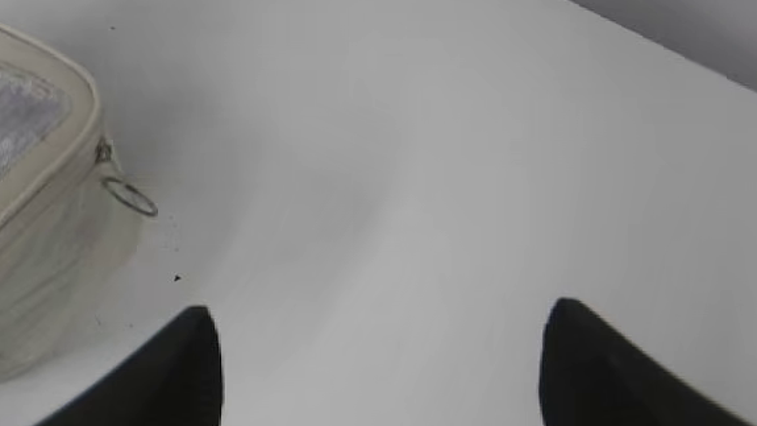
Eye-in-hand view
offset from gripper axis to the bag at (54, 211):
13.6cm to the left, 3.6cm down
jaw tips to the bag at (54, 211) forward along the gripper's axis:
15.4cm
